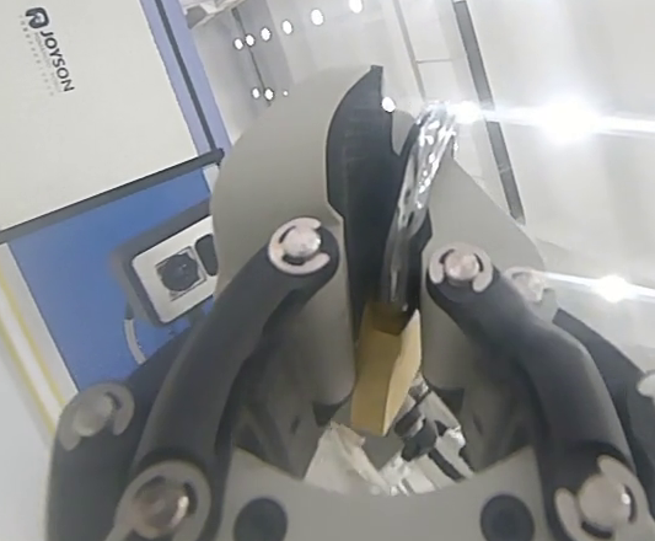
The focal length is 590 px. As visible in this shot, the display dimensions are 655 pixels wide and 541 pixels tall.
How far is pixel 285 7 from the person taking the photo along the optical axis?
25.044 ft

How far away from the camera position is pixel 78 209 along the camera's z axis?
2.931 meters

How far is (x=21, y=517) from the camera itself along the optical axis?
2.647 metres

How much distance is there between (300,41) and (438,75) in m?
2.798

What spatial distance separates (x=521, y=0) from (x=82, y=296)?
3829 millimetres

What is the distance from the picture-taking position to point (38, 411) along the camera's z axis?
3208 millimetres

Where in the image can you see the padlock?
(381, 369)

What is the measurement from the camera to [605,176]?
4.632 metres

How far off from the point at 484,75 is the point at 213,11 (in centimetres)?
398.7

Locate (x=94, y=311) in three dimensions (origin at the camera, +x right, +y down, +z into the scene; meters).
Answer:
(-1.132, 0.185, 3.137)

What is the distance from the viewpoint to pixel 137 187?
2956mm

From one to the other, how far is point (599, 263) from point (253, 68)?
5.150 m

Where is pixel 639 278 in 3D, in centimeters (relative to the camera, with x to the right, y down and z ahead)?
(267.0, 11.3, 491.1)

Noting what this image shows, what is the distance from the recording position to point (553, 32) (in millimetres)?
4302

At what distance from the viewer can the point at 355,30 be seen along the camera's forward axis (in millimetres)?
6829
